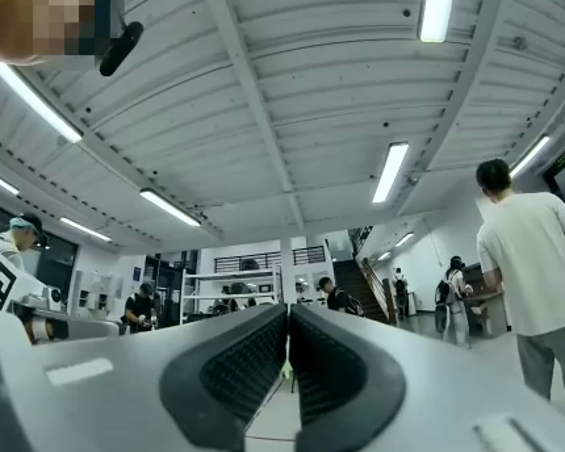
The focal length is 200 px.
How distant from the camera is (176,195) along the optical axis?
3040 mm

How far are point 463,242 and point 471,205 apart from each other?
31.83 inches

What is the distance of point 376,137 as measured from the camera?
2153 millimetres

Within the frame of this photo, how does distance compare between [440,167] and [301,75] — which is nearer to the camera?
[301,75]

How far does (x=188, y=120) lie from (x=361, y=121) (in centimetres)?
186.8

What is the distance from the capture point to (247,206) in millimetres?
3628

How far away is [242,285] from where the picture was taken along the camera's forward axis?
3.954 metres

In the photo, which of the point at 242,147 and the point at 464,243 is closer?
the point at 242,147

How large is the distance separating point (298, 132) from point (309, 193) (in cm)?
133.2

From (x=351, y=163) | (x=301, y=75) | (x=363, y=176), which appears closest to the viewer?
(x=301, y=75)

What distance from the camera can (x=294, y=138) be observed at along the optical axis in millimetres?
2150

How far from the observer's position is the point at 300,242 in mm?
6496

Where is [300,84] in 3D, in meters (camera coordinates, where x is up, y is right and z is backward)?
(1.272, 0.151, -1.545)

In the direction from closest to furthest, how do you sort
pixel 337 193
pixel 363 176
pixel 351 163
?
pixel 351 163 → pixel 363 176 → pixel 337 193

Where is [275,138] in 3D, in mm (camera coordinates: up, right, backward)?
(920, -82, -1984)

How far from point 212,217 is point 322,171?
94.65 inches

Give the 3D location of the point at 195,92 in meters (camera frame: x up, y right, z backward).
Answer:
(1.209, -0.818, -1.532)

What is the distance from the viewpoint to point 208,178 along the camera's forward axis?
2.722 metres

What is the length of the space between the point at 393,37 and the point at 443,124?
128.7cm

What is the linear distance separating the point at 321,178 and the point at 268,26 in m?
2.076

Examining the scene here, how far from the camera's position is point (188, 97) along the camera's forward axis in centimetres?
157.1

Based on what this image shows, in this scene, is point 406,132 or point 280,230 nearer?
point 406,132

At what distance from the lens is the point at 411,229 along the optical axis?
500.5cm
